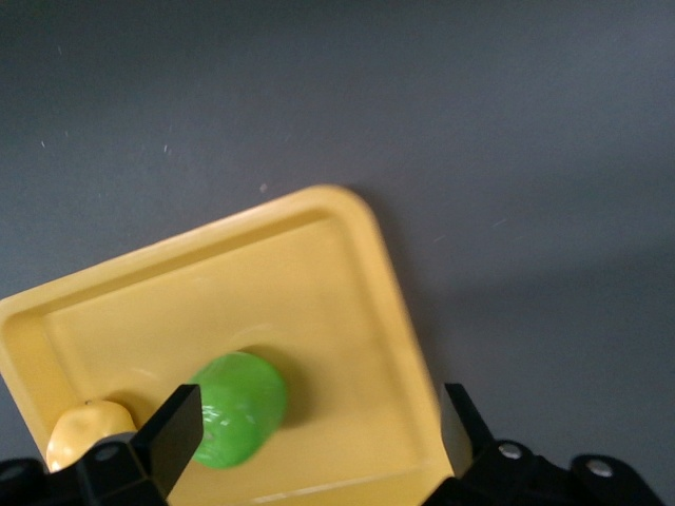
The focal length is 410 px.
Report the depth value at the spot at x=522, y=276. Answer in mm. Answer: The spot at x=522, y=276 sits about 284 millimetres away.
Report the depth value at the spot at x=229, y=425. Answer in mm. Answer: The spot at x=229, y=425 sits about 243 millimetres away.
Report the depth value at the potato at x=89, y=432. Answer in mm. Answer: The potato at x=89, y=432 sits about 301 millimetres away.
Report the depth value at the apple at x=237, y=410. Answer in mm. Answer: The apple at x=237, y=410 sits about 248 millimetres away.
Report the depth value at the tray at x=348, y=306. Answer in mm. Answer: The tray at x=348, y=306 sits about 303 millimetres away.
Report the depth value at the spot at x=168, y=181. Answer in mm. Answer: The spot at x=168, y=181 sits about 303 millimetres away.
